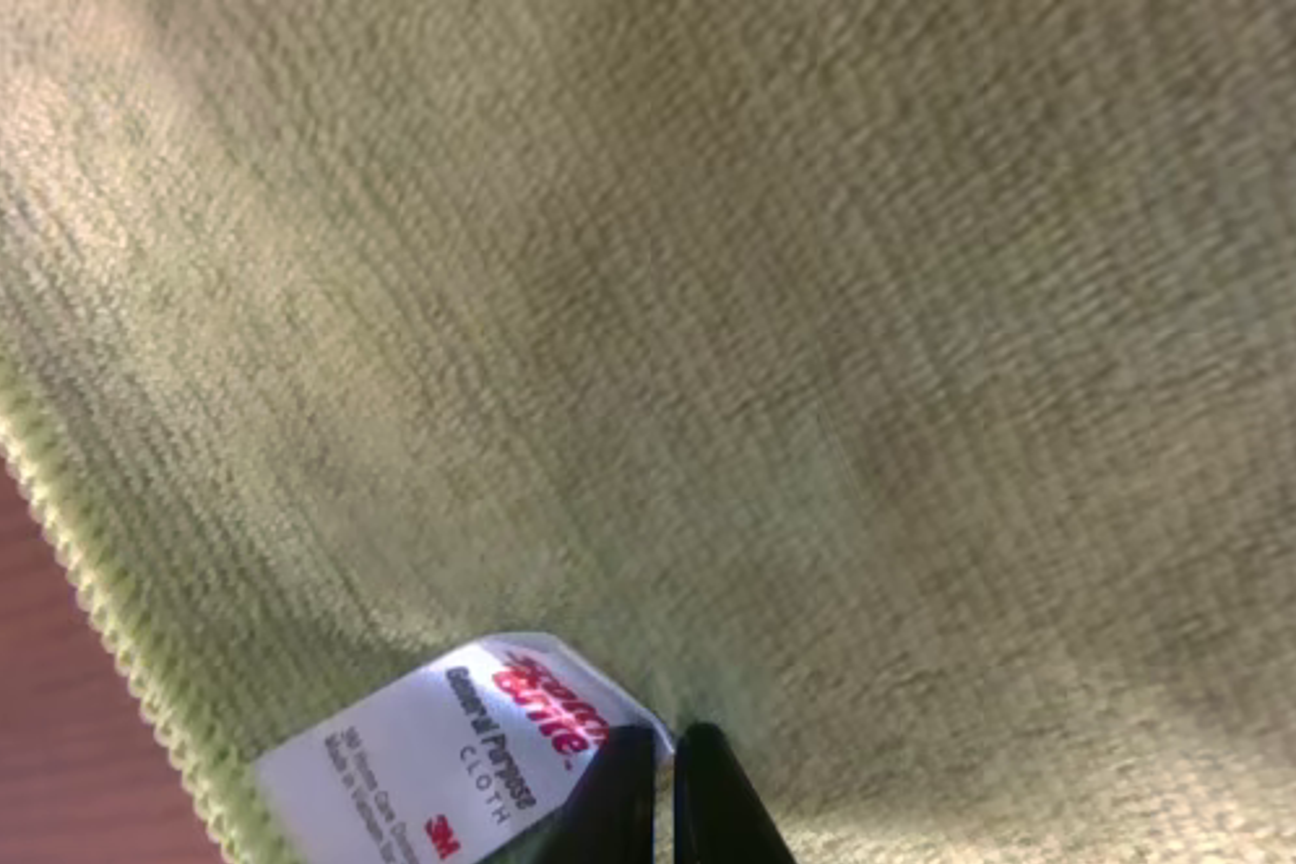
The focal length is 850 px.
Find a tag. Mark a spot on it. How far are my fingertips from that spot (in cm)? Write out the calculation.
Where the fingertips would meet: at (648, 769), depth ≈ 9.5 cm
Tag: at (409, 784), depth ≈ 10.0 cm
Ahead = object depth - fingertip depth = 10.0 - 9.5 = 0.5 cm
Right of the fingertips ≈ -2.8 cm
Down from the fingertips ≈ 0.3 cm
Distance = sqrt(ahead^2 + right^2 + down^2) = sqrt(0.5^2 + (-2.8)^2 + 0.3^2) = 2.9 cm
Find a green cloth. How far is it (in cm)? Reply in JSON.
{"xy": [849, 352], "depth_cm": 7.2}
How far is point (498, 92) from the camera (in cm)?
7.0
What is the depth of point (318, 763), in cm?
10.2
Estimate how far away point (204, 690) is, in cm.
10.3
